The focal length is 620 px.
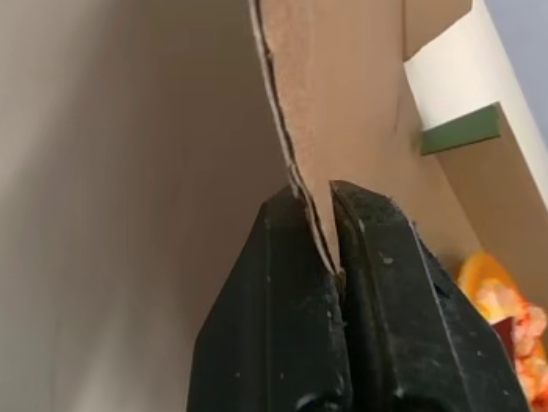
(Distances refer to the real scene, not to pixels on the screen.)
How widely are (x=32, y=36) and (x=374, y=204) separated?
0.288ft

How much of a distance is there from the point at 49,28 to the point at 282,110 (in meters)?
0.09

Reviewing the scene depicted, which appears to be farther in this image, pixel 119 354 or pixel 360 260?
pixel 119 354

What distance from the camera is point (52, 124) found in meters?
0.13

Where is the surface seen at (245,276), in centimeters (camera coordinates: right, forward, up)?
(-0.3, 6.9, -0.8)

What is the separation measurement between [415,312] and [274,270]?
0.02 metres

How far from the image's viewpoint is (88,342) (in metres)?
0.12

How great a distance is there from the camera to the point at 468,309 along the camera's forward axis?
0.07 metres

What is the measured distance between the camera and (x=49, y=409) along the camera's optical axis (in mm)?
114

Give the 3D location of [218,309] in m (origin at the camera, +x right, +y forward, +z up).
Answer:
(-0.006, 0.067, -0.011)

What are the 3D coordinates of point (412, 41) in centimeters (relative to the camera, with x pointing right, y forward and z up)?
(6.7, 29.2, 8.0)

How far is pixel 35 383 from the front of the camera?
11.2 centimetres

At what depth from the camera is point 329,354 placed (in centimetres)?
6.1

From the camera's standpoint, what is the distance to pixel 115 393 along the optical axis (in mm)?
127

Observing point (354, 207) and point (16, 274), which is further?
point (16, 274)

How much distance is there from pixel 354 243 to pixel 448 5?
245 mm

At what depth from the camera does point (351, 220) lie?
7.7cm

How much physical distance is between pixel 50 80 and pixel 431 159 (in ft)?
0.77

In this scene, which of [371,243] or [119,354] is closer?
[371,243]

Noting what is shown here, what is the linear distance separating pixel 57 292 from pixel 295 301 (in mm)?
70

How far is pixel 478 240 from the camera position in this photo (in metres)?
0.37
